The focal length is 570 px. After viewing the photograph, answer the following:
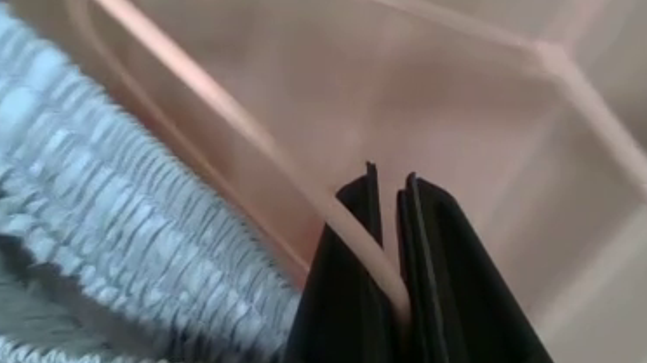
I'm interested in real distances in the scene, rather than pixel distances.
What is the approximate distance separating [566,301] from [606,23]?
40.0cm

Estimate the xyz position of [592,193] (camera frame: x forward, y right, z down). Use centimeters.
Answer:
(59.3, 28.9, 1.3)

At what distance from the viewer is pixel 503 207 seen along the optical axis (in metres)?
0.596

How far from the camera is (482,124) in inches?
20.02

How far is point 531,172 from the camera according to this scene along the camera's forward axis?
0.559 m

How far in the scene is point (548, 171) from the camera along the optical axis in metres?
0.558

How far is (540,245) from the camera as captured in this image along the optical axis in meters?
0.651

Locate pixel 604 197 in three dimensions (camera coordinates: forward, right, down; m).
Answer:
(0.600, 0.306, 0.017)

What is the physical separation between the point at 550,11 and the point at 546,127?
125mm

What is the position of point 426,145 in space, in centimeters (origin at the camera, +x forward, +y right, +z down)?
(52.5, 9.7, -3.3)

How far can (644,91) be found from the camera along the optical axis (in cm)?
49.7

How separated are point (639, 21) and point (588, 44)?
4.1cm

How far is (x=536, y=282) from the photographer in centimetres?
69.7

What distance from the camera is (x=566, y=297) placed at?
70.8cm

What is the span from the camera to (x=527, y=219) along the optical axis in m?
0.613
